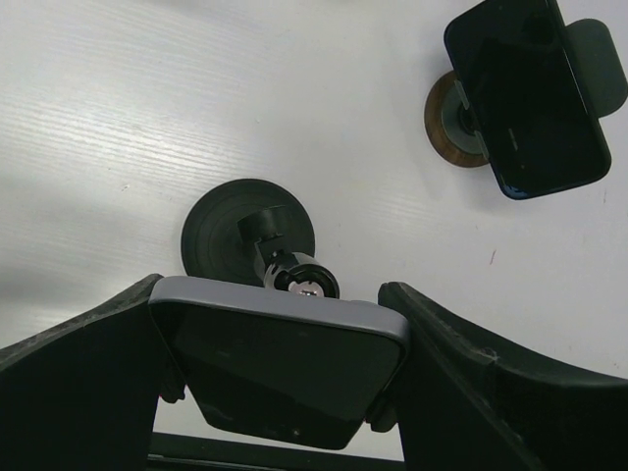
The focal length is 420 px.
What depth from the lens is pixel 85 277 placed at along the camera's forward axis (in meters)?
0.326

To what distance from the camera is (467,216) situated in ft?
1.375

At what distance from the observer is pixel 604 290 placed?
0.472 m

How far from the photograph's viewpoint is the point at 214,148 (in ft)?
1.143

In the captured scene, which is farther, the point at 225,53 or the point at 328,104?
the point at 328,104

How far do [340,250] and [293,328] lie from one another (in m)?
0.281

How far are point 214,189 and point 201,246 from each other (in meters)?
0.048

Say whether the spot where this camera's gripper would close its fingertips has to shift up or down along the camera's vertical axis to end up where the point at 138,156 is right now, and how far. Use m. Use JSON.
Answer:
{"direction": "up", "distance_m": 0.081}

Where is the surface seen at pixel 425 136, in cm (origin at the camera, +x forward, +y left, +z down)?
(40.2, -10.3, -9.2)

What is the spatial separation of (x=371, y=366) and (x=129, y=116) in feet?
0.972

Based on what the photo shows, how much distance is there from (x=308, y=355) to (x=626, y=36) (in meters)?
0.530

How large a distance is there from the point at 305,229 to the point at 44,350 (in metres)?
0.292

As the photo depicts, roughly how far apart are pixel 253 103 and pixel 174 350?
0.278 m

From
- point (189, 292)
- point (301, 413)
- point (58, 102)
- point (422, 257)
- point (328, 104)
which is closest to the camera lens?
point (189, 292)

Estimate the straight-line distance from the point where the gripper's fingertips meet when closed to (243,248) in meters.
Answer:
0.203

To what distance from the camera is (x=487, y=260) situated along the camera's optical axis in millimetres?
428

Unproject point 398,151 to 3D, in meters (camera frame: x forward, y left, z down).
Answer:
(0.395, -0.077, -0.077)

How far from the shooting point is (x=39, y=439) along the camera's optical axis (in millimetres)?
62

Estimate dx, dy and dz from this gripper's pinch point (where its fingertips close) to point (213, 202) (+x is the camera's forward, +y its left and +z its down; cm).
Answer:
(19.2, 6.9, -4.4)

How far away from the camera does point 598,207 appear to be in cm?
46.2

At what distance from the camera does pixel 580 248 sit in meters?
0.459

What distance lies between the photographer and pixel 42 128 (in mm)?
311

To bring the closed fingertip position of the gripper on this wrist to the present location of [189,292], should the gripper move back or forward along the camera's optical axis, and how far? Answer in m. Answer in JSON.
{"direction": "back", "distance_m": 0.045}

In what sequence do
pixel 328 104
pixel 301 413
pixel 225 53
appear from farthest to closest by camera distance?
pixel 328 104, pixel 225 53, pixel 301 413

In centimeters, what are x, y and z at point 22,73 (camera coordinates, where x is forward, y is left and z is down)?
(30.4, 22.3, -12.4)

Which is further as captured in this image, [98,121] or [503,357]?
[98,121]

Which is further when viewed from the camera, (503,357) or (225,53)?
(225,53)
